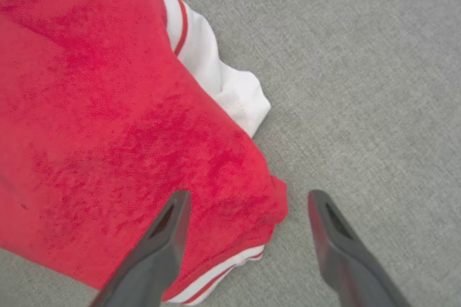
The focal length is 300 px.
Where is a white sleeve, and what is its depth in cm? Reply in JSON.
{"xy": [230, 85], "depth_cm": 17.3}
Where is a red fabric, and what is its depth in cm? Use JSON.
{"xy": [47, 122], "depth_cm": 13.9}
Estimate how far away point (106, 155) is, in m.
0.137
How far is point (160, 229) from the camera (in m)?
0.088
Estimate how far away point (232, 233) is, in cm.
14.9
